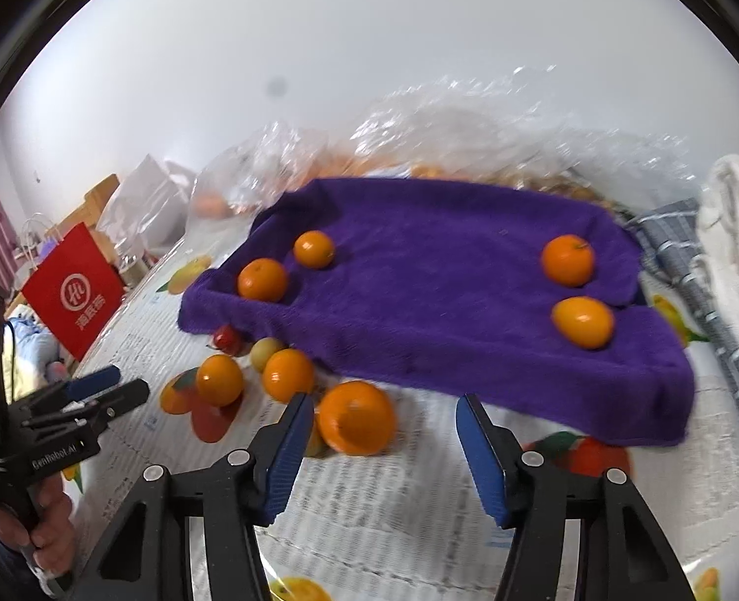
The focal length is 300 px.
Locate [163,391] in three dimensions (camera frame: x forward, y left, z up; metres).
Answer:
(0.195, 0.167, -0.069)

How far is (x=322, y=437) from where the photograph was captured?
0.474 ft

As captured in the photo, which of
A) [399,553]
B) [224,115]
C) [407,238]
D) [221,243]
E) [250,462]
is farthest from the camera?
[224,115]

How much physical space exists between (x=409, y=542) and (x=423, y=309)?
14.8 centimetres

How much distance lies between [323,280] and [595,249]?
246 millimetres

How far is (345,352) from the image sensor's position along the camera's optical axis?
17.2 centimetres

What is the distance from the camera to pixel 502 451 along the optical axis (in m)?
0.072

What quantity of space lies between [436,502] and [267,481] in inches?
3.80

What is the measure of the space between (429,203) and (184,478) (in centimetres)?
30.3

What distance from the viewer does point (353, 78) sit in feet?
1.139

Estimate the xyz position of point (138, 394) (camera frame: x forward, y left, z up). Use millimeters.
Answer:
(155, 160, -60)

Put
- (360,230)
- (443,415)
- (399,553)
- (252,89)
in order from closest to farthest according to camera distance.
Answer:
1. (399,553)
2. (443,415)
3. (360,230)
4. (252,89)

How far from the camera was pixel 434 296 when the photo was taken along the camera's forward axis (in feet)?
0.709

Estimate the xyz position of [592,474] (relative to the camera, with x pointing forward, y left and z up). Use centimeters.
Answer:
(10.8, -11.8, -9.0)

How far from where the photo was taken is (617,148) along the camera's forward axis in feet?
0.649

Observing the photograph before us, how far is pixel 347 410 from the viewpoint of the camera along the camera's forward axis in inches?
5.42

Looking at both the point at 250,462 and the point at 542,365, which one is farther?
the point at 542,365

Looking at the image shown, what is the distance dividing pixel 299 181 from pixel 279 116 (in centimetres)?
18.9

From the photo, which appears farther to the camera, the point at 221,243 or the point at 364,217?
the point at 221,243

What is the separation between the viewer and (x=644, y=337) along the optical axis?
0.130 m

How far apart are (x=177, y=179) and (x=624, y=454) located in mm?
844

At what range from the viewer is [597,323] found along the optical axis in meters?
0.147

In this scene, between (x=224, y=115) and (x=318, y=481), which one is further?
(x=224, y=115)
